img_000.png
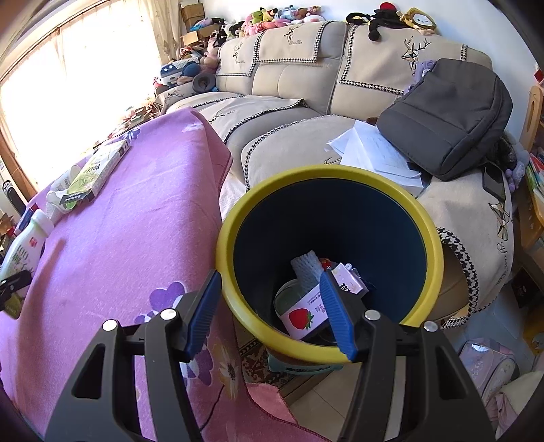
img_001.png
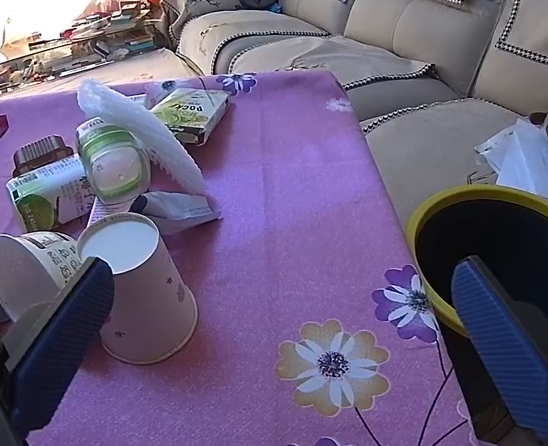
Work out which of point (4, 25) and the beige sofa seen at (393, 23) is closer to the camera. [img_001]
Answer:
the beige sofa seen at (393, 23)
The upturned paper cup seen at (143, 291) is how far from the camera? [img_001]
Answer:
22.8 centimetres
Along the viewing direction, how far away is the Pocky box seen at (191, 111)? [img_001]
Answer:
46.7 centimetres
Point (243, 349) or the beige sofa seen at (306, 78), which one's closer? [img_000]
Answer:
point (243, 349)
